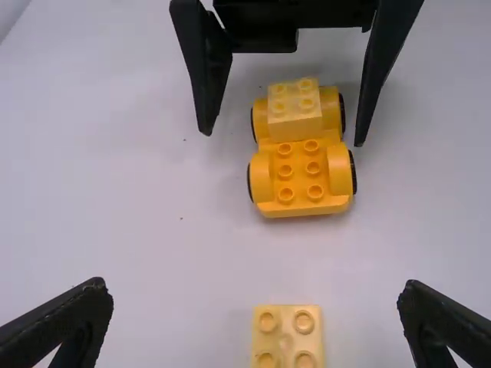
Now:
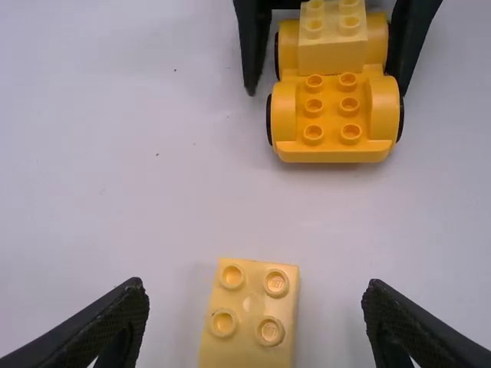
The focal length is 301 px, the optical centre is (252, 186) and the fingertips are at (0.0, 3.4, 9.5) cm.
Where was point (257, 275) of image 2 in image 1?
[287, 317]
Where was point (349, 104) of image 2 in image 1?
[313, 167]
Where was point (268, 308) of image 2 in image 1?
[300, 344]
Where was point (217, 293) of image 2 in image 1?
[256, 337]
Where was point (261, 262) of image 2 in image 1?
[288, 305]
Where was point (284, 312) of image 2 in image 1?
[314, 345]
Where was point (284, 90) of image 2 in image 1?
[259, 161]
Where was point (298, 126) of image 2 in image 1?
[273, 188]
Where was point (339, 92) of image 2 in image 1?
[305, 156]
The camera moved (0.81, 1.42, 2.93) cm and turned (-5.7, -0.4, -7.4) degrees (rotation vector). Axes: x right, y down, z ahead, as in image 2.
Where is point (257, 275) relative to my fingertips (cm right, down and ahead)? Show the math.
Same point in image 1: (287, 317)
Lens distortion: small
Corrected for the turn = (287, 317) rotated by (5.7, 0.4, 7.4) degrees = (273, 286)
Shift in x = 273 - 257 = 16 px
Pixels from centre = 273 - 252 = 21 px
Depth = (focal length * move right - pixels from centre * move ahead) / shift = (301 * 0.81 - 21 * 2.93) / 16 = (243.81 - 61.53) / 16 = 182.28 / 16 = 11.4 cm
Right of the camera = (x - centre x) * depth / focal length = (257 - 252) * 11.4 / 301 = 0.2 cm
Down from the camera = (y - centre y) * depth / focal length = (275 - 186) * 11.4 / 301 = 3.4 cm
From the fingertips = (right, down, depth) - fingertips = (0.2, 3.4, 11.4) - (0.0, 3.4, 9.5) = (0.2, 0.0, 1.9) cm
Would closing now pinch that exact spot? no
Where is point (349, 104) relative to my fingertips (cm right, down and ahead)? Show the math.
Same point in image 1: (313, 167)
Lens distortion: small
Corrected for the turn = (313, 167) rotated by (5.7, 0.4, 7.4) degrees = (320, 145)
Shift in y = 145 - 104 = 41 px
Pixels from centre = 145 - 186 = -41 px
Depth = (focal length * move down - pixels from centre * move ahead) / shift = (301 * 1.42 - (-41) * 2.93) / 41 = (427.42 - (-120.13)) / 41 = 547.55 / 41 = 13.4 cm
Right of the camera = (x - centre x) * depth / focal length = (349 - 252) * 13.4 / 301 = 4.3 cm
Down from the camera = (y - centre y) * depth / focal length = (104 - 186) * 13.4 / 301 = -3.7 cm
From the fingertips = (right, down, depth) - fingertips = (4.3, -3.7, 13.4) - (0.0, 3.4, 9.5) = (4.3, -7.1, 3.9) cm
Would closing now pinch that exact spot? no
